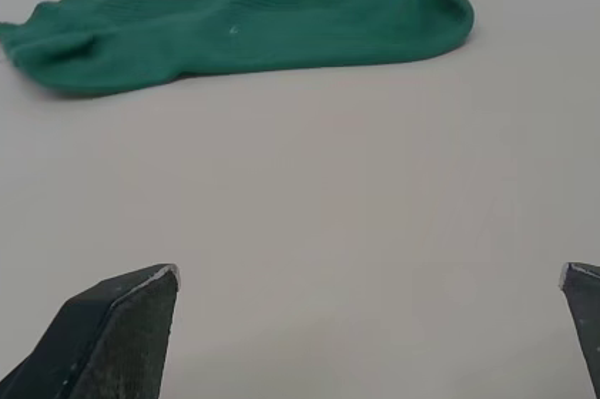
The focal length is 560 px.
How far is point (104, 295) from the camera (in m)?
0.076
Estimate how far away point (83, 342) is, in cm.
6.6
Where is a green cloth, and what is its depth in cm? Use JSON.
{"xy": [90, 42], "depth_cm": 26.2}
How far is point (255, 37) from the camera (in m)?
0.270
